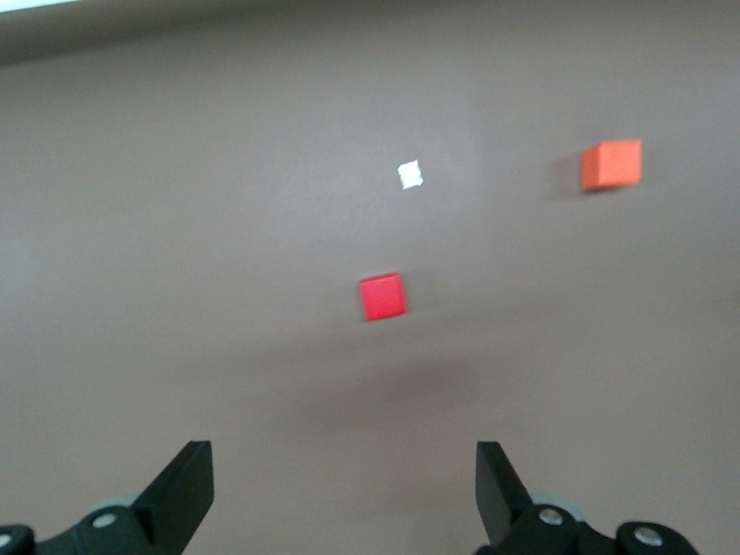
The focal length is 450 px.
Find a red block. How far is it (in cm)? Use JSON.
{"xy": [382, 295], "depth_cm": 54.5}
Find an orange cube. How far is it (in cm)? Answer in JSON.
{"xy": [612, 164], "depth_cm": 53.4}
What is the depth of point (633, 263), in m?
0.594
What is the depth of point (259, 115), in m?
0.569
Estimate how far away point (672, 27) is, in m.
0.564
